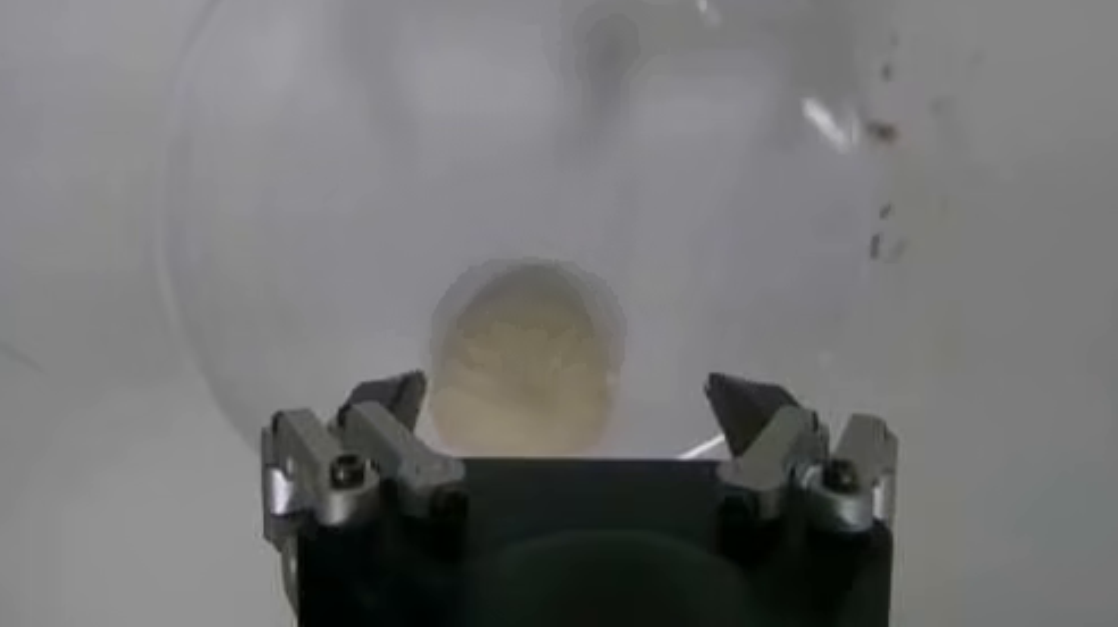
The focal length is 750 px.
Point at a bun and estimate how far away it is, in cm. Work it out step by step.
Location: (566, 400)
Edge pixels: (437, 362), (610, 362)
Size in the image = 610 - 437 = 173 px
Real size ≈ 8.2 cm
Distance = focal length · real size / size in the image = 750 · 8.2 / 173 = 35.5 cm
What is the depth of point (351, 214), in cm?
35.0
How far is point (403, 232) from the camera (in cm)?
35.2
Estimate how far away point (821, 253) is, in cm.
36.4
